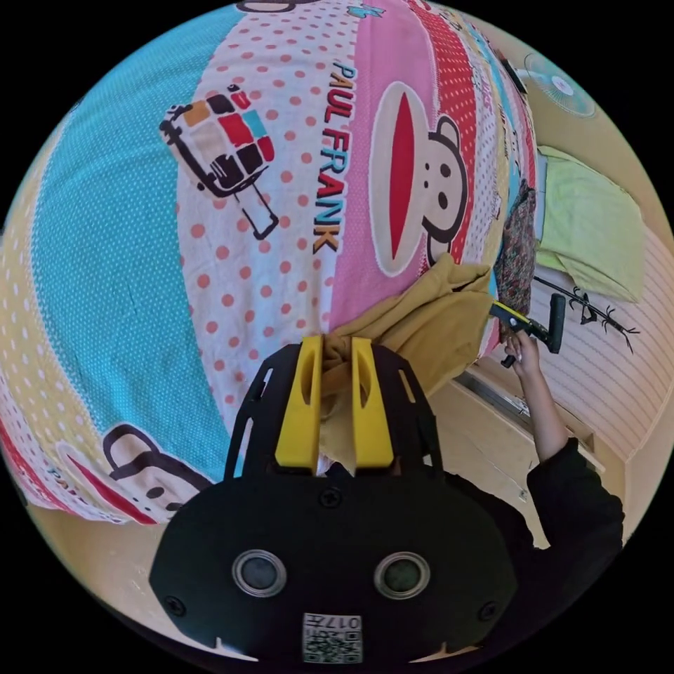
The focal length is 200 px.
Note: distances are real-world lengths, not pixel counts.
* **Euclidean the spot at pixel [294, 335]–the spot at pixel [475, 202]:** 33.8 cm
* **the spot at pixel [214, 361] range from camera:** 12.8 cm
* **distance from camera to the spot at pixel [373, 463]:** 6.1 cm
